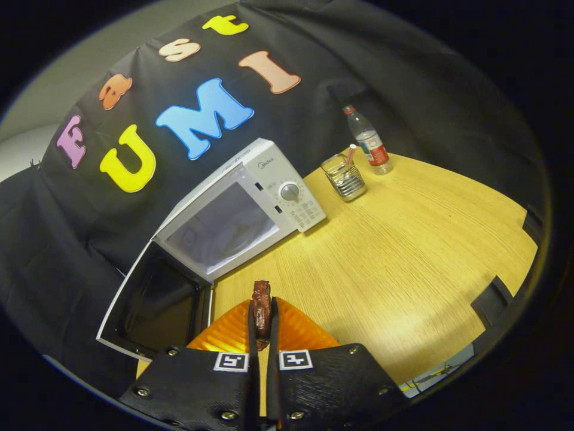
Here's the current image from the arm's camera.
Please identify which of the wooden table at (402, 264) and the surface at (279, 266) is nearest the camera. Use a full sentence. In this photo, of the wooden table at (402, 264) and the surface at (279, 266), the one closer to the camera is the wooden table at (402, 264).
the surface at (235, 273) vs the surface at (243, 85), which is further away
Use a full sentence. Ranking the surface at (235, 273) and the surface at (243, 85) by depth, the farther comes out as the surface at (243, 85).
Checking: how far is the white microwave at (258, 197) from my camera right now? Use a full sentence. In camera coordinates, the white microwave at (258, 197) has a depth of 0.419 m.
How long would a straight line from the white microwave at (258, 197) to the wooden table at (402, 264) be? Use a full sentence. From the white microwave at (258, 197) to the wooden table at (402, 264) it is 0.320 m.
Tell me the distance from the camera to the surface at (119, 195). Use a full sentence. The image puts the surface at (119, 195) at a depth of 0.684 m.
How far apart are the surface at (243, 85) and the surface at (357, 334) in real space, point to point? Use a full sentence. A straight line from the surface at (243, 85) to the surface at (357, 334) would be 0.967 m long.
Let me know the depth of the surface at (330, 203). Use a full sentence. The surface at (330, 203) appears at a camera distance of 0.517 m.
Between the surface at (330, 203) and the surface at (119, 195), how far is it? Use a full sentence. The 3D distance between the surface at (119, 195) and the surface at (330, 203) comes to 0.928 m.
